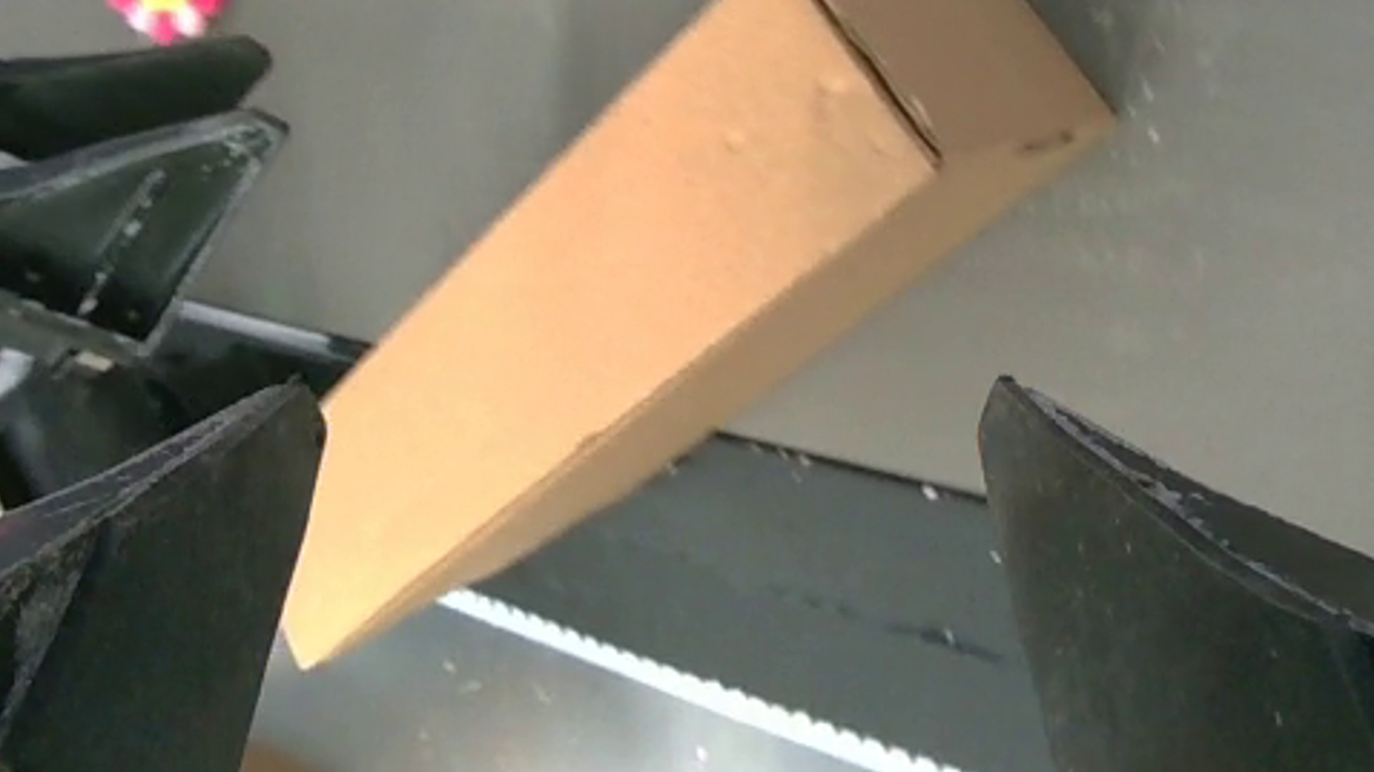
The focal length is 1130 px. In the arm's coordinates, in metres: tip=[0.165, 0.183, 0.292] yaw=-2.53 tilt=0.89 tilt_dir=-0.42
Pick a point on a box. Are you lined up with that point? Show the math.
Box: pixel (859, 104)
Spot straight below the gripper: (1092, 213)
Gap right in the image ≈ -0.012 m
Gap up in the image ≈ 0.038 m
Image right, in the arm's axes = (cos(yaw), sin(yaw)) = (cos(-2.53), sin(-2.53)) = (-0.819, -0.574)
Image up, in the arm's axes = (-sin(yaw), cos(yaw)) = (0.574, -0.819)
Move = gap right * image right + gap up * image up = -0.012 * (-0.819, -0.574) + 0.038 * (0.574, -0.819) = (0.032, -0.024) m
Goal = tip + move = (0.165, 0.183) + (0.032, -0.024) = (0.197, 0.159) m
Length of the move = sqrt(0.032^2 + (-0.024)^2) = 0.040 m
Lined up (within 0.02 m)? 0.040 >= 0.02, so no
